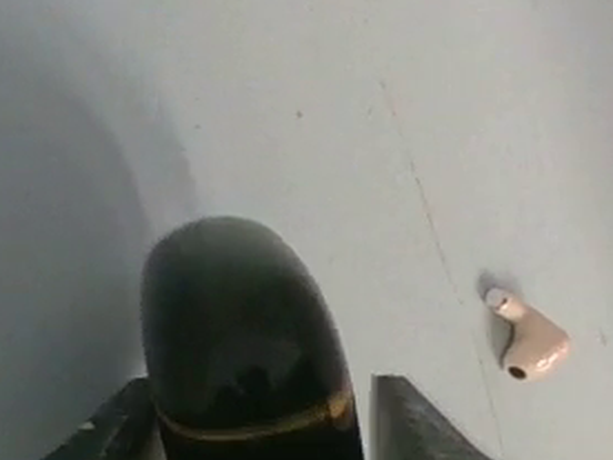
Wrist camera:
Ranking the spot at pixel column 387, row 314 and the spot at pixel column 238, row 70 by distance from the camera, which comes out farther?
the spot at pixel column 387, row 314
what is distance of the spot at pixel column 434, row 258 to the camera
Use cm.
21.7cm
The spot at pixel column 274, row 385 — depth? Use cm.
11.3cm
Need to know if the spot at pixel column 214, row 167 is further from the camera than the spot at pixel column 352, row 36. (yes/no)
no
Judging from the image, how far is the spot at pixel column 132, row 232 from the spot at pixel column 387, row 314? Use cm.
7.5cm
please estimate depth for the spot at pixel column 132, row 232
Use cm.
14.6cm
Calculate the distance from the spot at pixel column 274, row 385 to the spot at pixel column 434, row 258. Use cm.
11.0cm
